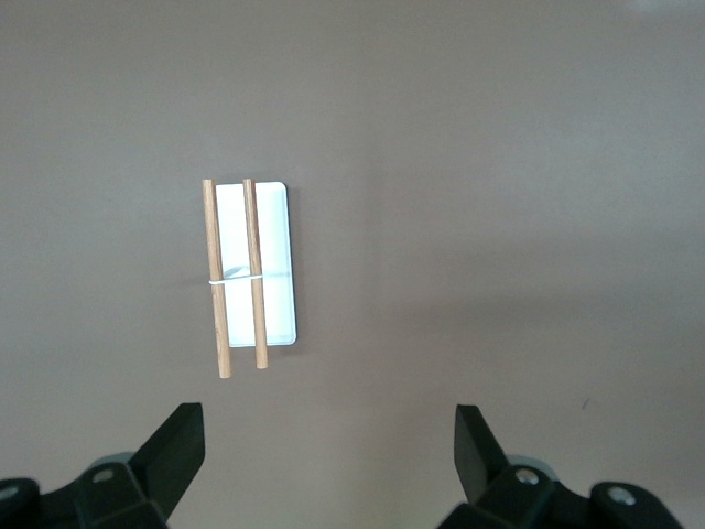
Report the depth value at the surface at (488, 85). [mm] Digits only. 614
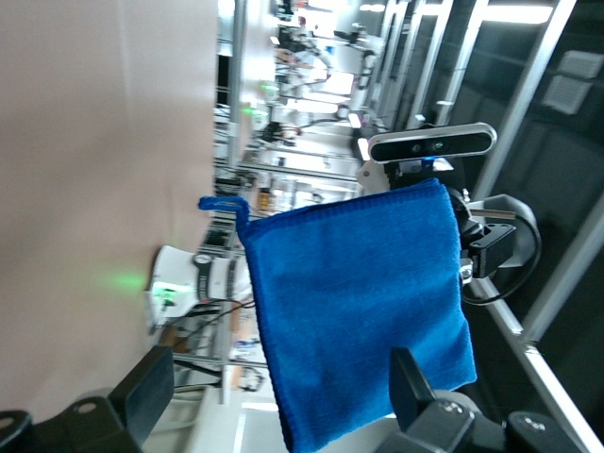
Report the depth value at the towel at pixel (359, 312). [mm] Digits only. 207
